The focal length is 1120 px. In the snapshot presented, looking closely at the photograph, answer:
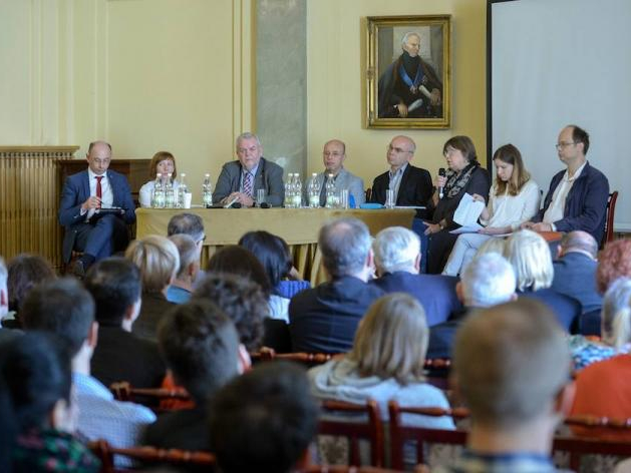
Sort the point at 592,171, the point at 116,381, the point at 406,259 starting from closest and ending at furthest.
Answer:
the point at 116,381, the point at 406,259, the point at 592,171

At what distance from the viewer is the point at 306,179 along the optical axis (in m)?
10.4

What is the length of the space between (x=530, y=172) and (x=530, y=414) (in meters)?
7.88

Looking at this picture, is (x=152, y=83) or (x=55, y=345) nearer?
(x=55, y=345)

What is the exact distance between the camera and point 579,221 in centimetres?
813

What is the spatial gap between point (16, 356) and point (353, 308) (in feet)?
6.92

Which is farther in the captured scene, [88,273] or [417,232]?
[417,232]

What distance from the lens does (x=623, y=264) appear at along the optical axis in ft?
14.3

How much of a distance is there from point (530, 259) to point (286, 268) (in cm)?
121

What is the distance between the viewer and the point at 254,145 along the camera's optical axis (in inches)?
366

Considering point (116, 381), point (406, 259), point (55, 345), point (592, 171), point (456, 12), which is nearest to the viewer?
point (55, 345)

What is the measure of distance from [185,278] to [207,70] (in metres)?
5.82

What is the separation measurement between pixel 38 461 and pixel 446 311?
291cm

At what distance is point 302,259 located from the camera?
835 cm

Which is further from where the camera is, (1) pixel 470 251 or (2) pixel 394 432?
(1) pixel 470 251

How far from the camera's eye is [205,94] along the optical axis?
35.6 feet

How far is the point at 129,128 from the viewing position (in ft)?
36.1

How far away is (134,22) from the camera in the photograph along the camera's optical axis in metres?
10.9

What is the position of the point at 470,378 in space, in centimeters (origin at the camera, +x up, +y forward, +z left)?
(-22, 178, -25)

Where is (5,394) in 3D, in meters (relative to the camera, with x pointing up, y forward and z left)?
(-0.32, 2.26, 0.62)

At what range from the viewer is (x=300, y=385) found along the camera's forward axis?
199 centimetres

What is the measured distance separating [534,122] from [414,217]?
1485 millimetres

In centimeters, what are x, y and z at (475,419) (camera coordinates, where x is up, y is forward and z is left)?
(-29, 181, -26)
